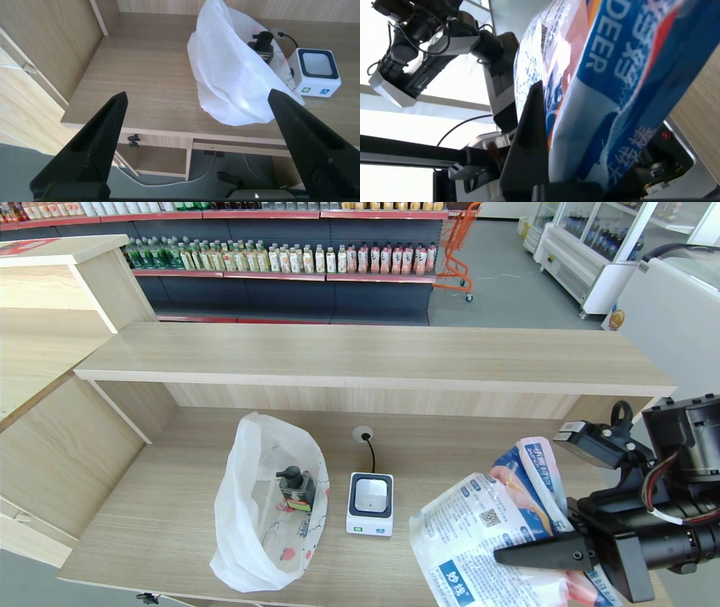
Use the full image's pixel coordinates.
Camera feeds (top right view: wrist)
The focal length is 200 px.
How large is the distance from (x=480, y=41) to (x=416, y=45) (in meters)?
0.149

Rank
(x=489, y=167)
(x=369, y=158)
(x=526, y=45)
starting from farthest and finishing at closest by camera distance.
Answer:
1. (x=489, y=167)
2. (x=369, y=158)
3. (x=526, y=45)

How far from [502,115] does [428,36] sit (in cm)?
25.7

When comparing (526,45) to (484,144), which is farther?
(484,144)

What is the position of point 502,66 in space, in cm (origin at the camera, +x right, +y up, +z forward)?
(-10.2, 9.6, 54.1)

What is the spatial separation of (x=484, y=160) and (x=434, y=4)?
1.152 ft

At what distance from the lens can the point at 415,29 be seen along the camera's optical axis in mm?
440

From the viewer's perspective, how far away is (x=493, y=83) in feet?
1.786

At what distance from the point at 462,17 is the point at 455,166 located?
34.2cm

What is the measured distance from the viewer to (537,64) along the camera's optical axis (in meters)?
0.118

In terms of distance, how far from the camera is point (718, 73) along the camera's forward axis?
0.950 ft

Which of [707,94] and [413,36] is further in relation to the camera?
[413,36]

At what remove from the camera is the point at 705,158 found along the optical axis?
0.284 metres

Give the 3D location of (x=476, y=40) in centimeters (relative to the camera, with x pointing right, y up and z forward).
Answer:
(-16.1, 15.6, 49.7)

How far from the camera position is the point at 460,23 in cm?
46.0

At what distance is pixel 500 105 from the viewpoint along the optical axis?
1.657 ft

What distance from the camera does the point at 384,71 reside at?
51.7cm
